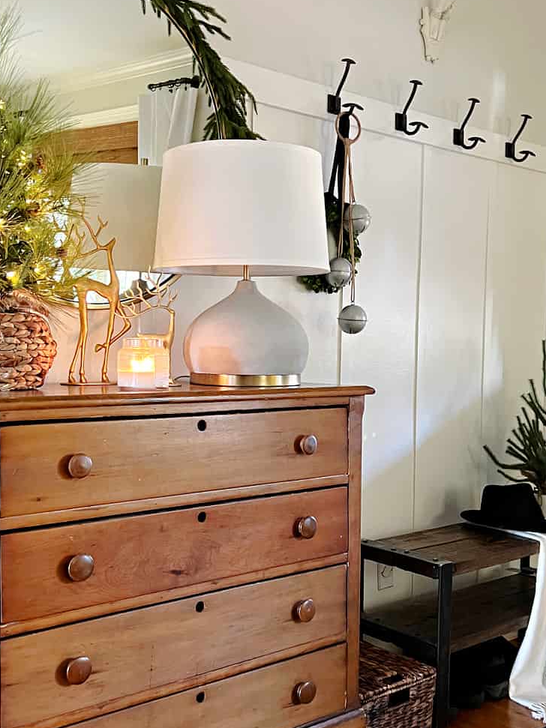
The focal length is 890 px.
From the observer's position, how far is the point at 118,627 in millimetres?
1734

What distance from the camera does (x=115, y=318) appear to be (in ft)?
7.38

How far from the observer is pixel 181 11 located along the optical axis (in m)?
2.34

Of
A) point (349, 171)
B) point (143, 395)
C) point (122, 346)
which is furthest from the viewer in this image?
point (349, 171)

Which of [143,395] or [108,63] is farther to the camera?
[108,63]

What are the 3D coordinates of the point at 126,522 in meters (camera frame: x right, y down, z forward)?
(-0.29, 0.31, 1.75)

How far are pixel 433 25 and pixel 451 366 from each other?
3.93ft

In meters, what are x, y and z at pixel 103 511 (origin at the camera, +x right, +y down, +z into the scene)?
(-0.33, 0.29, 1.71)

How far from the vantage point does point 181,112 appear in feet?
7.71

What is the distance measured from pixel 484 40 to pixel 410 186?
740mm

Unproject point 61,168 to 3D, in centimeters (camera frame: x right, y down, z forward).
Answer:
(-48, -45, 205)

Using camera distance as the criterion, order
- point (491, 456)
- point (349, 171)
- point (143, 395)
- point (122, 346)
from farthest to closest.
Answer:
point (491, 456), point (349, 171), point (122, 346), point (143, 395)

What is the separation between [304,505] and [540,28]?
247cm

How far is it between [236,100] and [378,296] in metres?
0.85

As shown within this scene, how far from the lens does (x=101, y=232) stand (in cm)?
216

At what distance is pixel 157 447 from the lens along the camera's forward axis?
179 cm

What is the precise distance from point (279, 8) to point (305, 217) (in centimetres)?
98

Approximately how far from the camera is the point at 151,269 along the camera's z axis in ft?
7.22

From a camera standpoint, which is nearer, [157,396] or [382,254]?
[157,396]

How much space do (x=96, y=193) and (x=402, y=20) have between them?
1.45 meters

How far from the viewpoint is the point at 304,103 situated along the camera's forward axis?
2.73m

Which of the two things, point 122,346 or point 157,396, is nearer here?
point 157,396

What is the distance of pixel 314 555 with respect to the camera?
6.88ft
